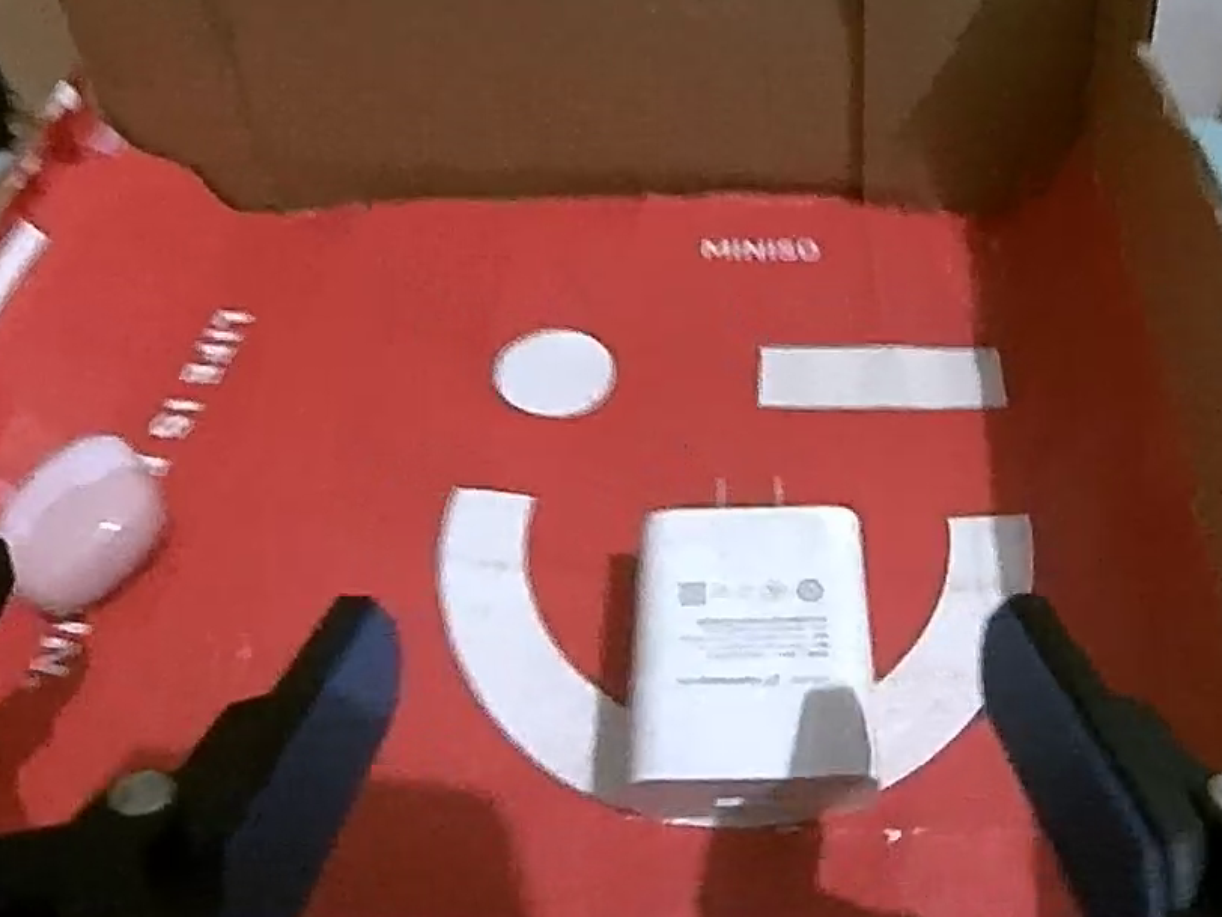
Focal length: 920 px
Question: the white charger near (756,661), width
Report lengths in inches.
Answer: about 1.7 inches

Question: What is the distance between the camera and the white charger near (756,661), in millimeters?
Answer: about 163 millimeters

